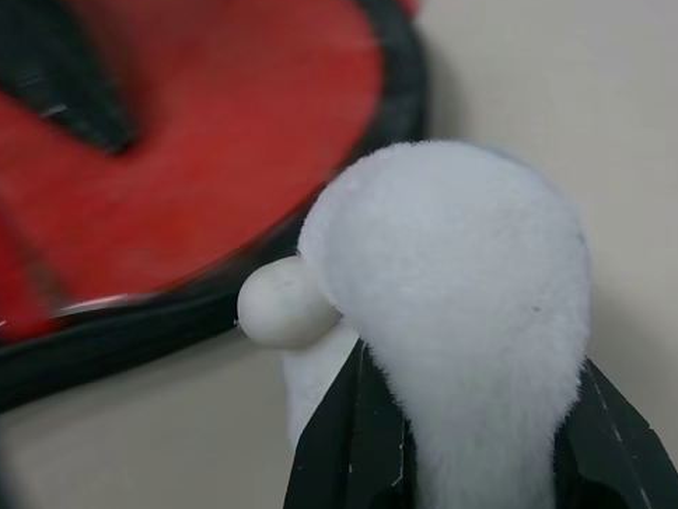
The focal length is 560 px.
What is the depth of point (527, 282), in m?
0.067
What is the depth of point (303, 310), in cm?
9.4
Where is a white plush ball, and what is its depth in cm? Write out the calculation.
Location: (286, 313)
Endpoints: (256, 270), (306, 345)
Apparent size = sqrt((306 - 256)^2 + (345 - 270)^2) = 90 px
True size: about 1.6 cm
Distance from the camera = focal length * true size / apparent size = 560 * 1.6 / 90 = 10.0 cm
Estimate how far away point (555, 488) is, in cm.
6.5
